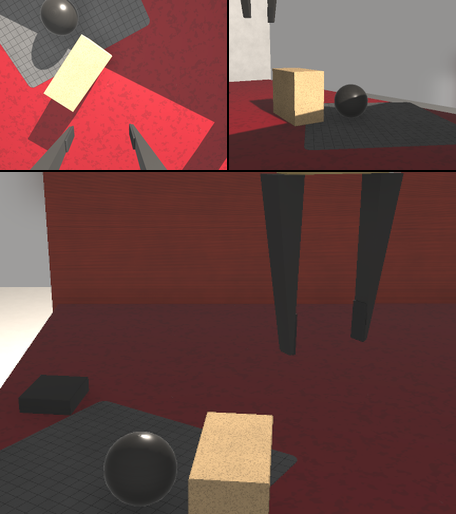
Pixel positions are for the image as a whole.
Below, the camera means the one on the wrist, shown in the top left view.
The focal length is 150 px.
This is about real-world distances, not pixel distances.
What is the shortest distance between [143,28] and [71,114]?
0.251 meters

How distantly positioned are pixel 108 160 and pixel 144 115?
151mm

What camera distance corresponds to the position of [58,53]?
12.98 inches

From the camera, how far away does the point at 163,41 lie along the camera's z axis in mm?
330

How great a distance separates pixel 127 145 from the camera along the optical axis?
1.257 feet

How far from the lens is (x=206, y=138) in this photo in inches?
15.11

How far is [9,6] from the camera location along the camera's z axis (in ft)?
1.008

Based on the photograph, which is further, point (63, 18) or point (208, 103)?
point (208, 103)

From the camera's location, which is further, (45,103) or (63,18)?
(45,103)

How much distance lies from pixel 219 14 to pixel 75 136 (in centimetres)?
42.1

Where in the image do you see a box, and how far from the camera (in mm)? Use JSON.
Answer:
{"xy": [78, 73], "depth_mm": 245}

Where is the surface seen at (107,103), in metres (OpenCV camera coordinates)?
(-0.014, 0.042, 0.357)

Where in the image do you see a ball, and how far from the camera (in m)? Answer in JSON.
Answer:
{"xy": [59, 16], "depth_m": 0.253}

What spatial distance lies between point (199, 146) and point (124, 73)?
10.66 inches

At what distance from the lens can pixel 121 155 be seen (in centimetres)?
38.9

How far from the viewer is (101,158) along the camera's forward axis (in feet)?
1.279

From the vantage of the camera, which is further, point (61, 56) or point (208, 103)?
point (208, 103)

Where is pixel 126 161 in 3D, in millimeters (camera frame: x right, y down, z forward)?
(34, 196, 393)

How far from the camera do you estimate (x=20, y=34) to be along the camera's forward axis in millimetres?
319
